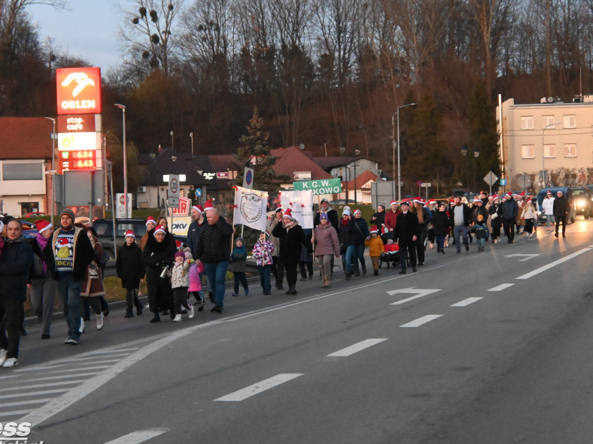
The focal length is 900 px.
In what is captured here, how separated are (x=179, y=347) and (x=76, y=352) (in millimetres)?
1401

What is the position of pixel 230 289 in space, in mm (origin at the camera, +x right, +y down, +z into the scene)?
(-1573, 1606, 21580)

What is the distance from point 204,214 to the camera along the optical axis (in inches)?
652

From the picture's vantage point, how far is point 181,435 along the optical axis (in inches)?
263

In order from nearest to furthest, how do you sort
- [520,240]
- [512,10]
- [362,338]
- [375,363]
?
[375,363], [362,338], [520,240], [512,10]

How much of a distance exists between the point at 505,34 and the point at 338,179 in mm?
50338

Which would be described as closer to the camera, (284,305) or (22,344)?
(22,344)

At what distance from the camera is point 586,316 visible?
42.7 ft

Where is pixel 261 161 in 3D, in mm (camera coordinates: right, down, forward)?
(-2083, -3582, 53155)

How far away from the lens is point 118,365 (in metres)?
10.3

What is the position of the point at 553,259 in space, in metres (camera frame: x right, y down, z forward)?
(6.96, 1.01, 24.50)

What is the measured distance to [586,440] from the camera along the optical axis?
6324 mm

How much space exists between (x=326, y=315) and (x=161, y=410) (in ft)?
22.8

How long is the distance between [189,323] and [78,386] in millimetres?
5533

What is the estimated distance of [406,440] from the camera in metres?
6.41

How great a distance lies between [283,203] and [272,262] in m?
7.08

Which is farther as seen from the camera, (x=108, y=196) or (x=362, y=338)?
(x=108, y=196)

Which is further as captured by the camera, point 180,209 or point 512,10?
point 512,10

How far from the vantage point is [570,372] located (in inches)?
347

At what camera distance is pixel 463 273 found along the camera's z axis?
2168cm

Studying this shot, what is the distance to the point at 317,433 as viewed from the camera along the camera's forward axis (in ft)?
21.8

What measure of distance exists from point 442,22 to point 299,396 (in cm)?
6573

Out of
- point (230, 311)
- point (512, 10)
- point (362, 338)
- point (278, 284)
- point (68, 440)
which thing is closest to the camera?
point (68, 440)
